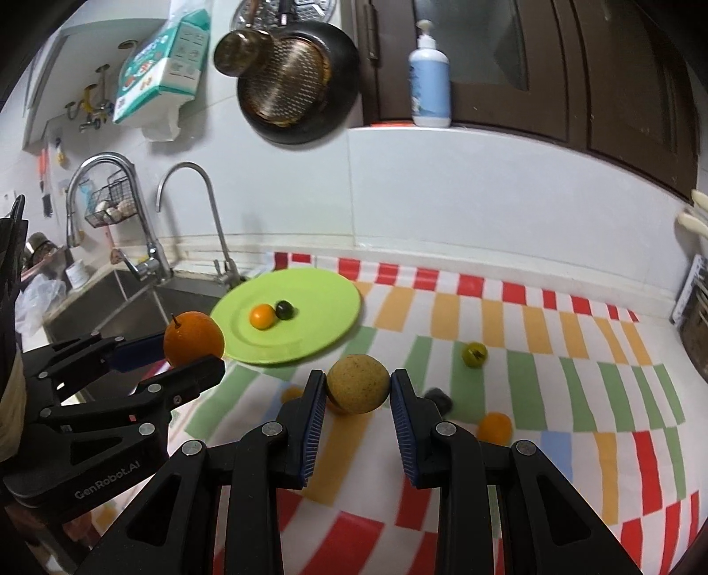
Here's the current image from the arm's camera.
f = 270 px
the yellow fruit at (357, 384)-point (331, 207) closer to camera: yellow fruit at (357, 384)
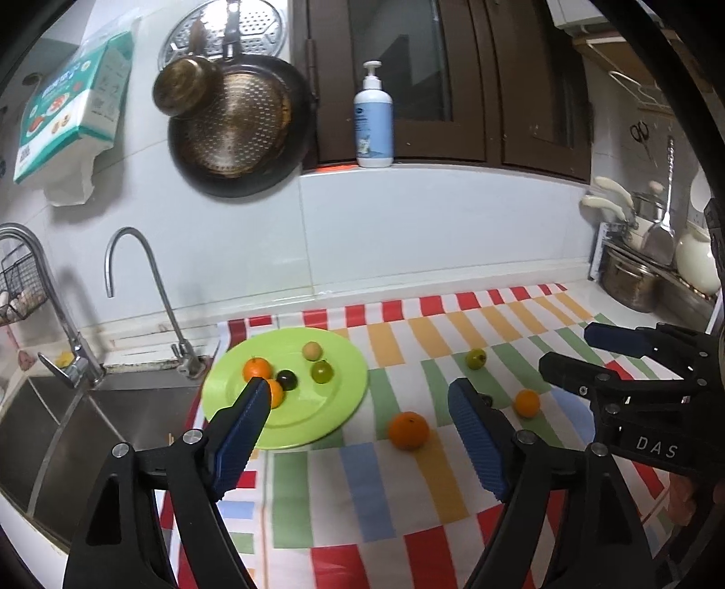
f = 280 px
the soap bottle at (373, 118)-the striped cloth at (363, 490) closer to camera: striped cloth
